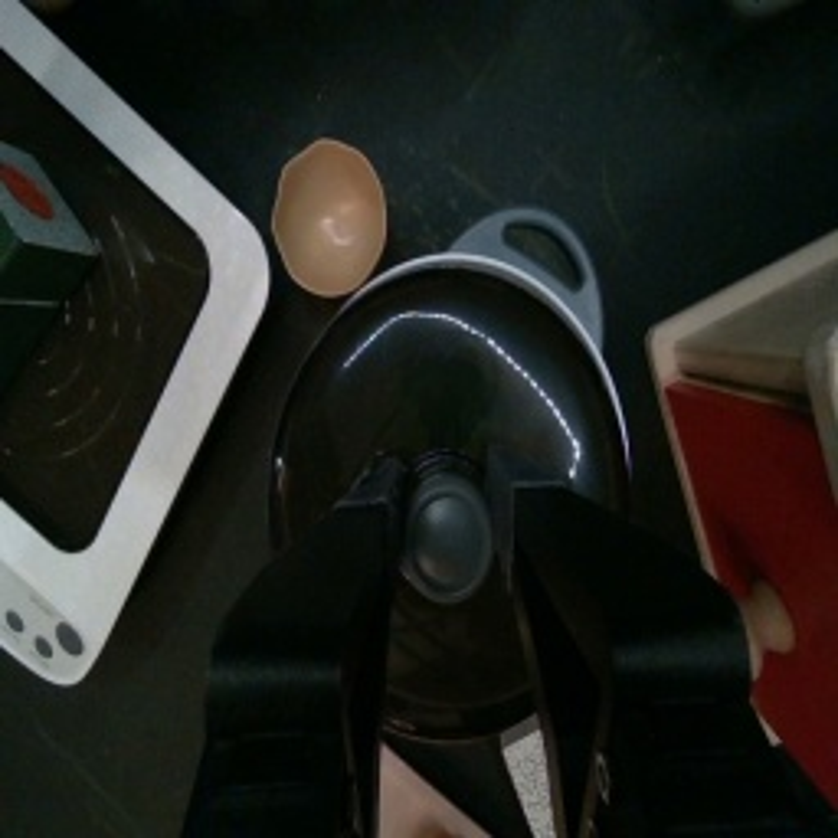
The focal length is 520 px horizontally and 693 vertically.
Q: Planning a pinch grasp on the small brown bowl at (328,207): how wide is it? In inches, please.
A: Just about 1.7 inches.
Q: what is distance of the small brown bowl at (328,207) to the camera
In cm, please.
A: Somewhere near 20.6 centimeters.
